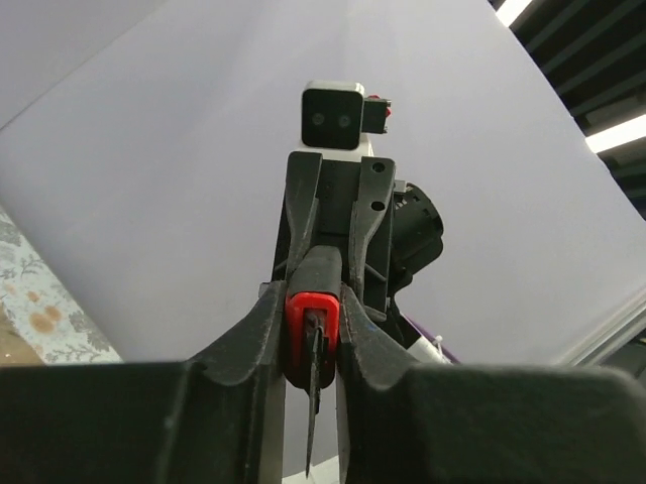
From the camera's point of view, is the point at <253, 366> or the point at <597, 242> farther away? The point at <597, 242>
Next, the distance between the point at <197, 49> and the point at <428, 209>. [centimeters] 64.3 centimetres
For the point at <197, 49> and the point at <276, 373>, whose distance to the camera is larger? The point at <197, 49>
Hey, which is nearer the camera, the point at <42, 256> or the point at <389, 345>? The point at <389, 345>
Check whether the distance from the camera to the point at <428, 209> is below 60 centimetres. Yes
